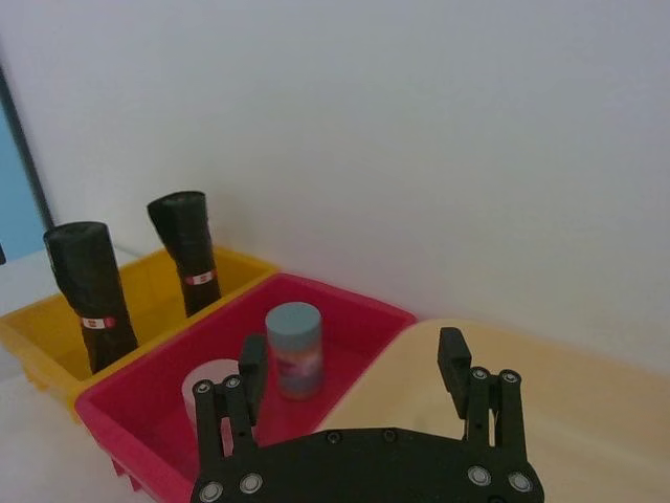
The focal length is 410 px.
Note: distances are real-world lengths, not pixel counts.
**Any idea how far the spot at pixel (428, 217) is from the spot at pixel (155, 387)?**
roughly 281 millimeters

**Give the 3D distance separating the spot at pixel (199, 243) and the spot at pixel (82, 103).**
roughly 352 millimeters

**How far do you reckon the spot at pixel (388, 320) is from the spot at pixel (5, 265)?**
roughly 654 millimeters

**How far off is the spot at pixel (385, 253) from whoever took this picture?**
roughly 409 millimeters

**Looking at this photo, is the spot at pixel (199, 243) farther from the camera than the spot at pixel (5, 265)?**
no

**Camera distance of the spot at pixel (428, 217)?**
roughly 365 millimeters

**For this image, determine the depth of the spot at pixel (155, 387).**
roughly 354 millimeters

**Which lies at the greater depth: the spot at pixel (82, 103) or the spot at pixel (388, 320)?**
the spot at pixel (82, 103)

